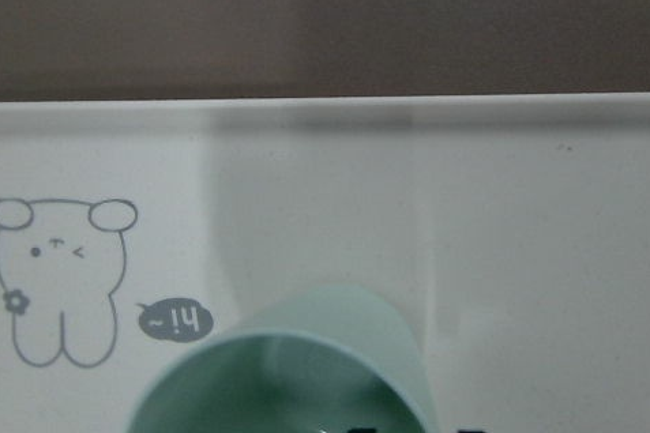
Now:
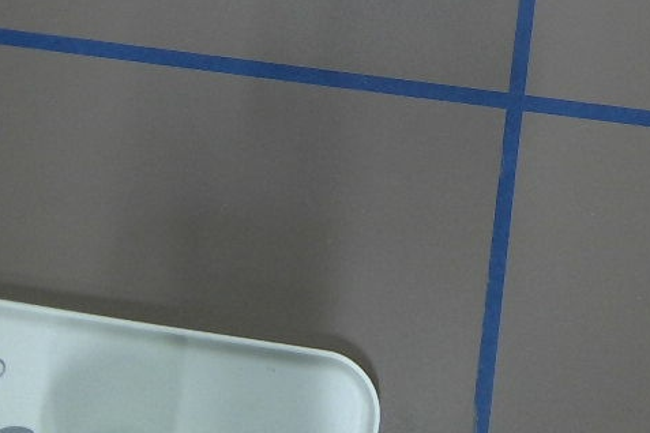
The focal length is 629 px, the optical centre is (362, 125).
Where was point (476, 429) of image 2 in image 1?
out of view
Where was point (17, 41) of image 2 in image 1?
out of view
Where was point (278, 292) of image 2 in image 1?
[551, 22]
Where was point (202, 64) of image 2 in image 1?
out of view
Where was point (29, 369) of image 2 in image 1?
[174, 209]
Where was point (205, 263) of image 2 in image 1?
out of view
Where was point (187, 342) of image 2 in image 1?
[414, 126]
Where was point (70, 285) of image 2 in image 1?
[210, 72]
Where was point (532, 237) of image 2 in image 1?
out of view
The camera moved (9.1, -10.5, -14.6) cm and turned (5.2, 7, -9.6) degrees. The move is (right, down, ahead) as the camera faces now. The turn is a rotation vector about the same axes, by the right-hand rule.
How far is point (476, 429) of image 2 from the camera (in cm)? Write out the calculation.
Same point in image 1: out of view, so can't triangulate
Estimated depth ≈ 36.3 cm
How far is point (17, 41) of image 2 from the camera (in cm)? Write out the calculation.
Same point in image 1: out of view, so can't triangulate
Estimated depth ≈ 38.4 cm
